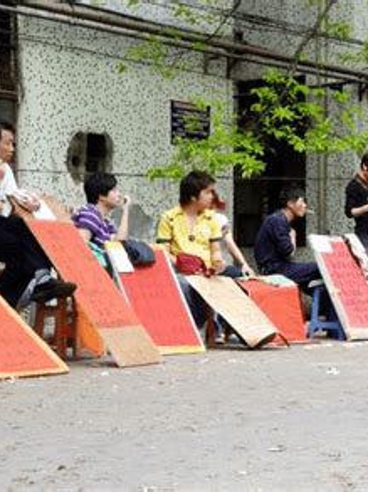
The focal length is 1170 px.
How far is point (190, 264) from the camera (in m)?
10.512
